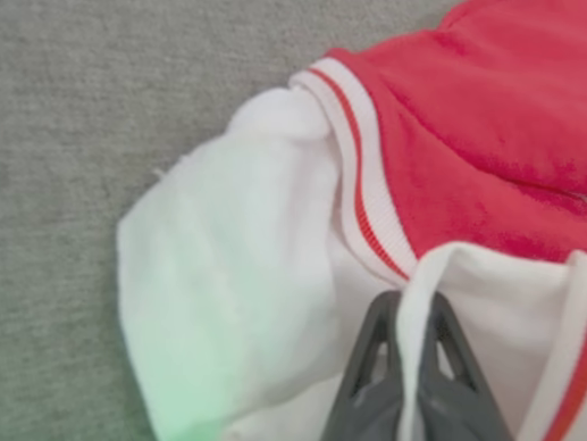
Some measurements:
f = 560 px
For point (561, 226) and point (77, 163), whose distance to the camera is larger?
Looks like point (561, 226).
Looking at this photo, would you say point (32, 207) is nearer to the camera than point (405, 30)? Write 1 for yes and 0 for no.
1
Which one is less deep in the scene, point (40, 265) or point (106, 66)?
Looks like point (40, 265).
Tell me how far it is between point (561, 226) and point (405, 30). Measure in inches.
Just about 3 inches.
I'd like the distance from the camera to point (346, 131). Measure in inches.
Around 5 inches.
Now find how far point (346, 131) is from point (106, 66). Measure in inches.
Approximately 2 inches.
